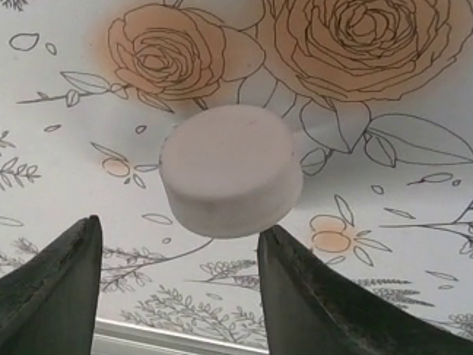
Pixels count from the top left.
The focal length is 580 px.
fingertips to the white bottle cap:
3.1 centimeters
